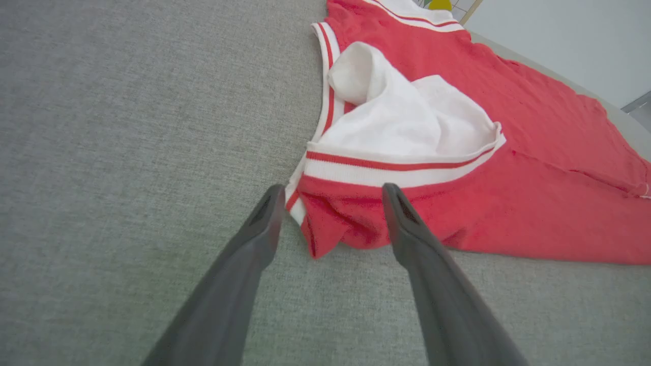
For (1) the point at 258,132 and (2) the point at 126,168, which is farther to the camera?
(1) the point at 258,132

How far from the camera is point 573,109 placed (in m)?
0.307

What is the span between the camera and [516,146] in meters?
0.212

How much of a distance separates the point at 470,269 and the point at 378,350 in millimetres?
74

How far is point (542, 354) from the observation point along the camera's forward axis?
0.142m

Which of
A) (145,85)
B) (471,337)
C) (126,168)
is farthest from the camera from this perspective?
(145,85)

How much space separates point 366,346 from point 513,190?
157 mm

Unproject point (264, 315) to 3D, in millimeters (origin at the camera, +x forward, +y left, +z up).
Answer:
(110, 27, -63)

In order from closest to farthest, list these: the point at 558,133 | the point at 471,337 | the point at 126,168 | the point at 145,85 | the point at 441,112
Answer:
the point at 471,337 < the point at 126,168 < the point at 145,85 < the point at 441,112 < the point at 558,133

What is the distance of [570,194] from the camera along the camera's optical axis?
8.17 inches

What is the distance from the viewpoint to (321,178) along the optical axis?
0.122 metres

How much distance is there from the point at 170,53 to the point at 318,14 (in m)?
0.130

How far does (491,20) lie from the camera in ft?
2.956

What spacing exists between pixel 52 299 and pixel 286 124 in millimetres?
131

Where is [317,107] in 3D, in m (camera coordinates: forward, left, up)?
(0.165, 0.004, 0.045)

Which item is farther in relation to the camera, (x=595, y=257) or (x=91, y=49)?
(x=595, y=257)

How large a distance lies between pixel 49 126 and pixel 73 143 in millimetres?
16

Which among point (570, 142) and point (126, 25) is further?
point (570, 142)

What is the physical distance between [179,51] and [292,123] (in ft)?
0.282

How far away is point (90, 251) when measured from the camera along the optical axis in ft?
0.327

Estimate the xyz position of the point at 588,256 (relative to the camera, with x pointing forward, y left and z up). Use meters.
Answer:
(0.181, -0.205, -0.064)

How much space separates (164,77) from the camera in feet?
0.469

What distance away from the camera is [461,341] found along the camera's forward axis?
5.2cm
